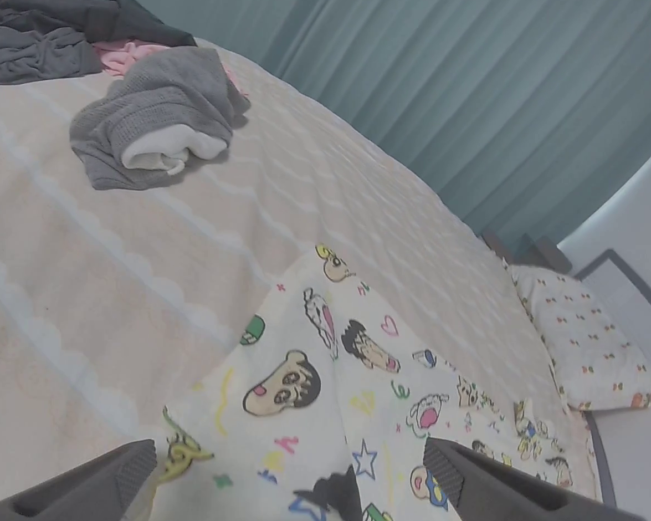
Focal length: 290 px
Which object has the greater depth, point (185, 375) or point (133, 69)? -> point (133, 69)
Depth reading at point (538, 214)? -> roughly 4.6ft
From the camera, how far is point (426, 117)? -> roughly 4.2ft
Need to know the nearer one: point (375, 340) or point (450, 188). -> point (375, 340)
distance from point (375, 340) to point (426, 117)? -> roughly 4.4ft
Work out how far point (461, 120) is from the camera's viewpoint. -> roughly 4.1ft
